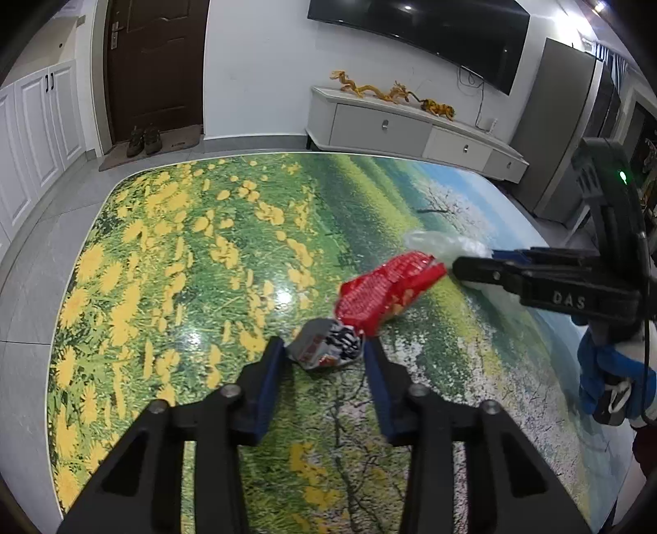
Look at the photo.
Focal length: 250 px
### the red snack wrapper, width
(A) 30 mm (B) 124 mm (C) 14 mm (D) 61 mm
A

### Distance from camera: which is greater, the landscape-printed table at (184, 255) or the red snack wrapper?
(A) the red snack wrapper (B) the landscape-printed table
B

